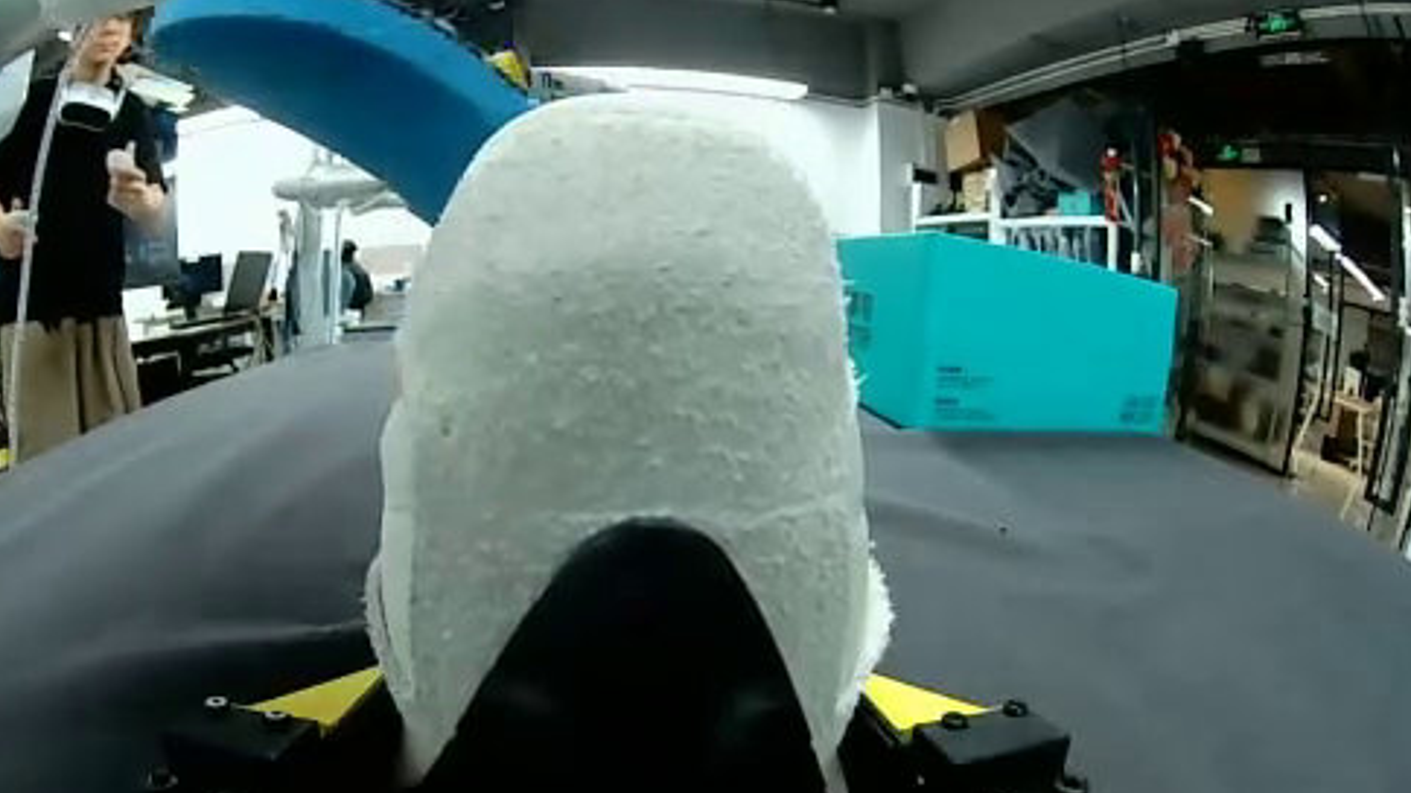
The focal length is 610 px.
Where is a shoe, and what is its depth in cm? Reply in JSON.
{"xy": [622, 377], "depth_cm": 7.0}
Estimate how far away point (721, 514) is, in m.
0.071
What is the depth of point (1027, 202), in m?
2.957
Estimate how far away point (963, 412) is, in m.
0.384
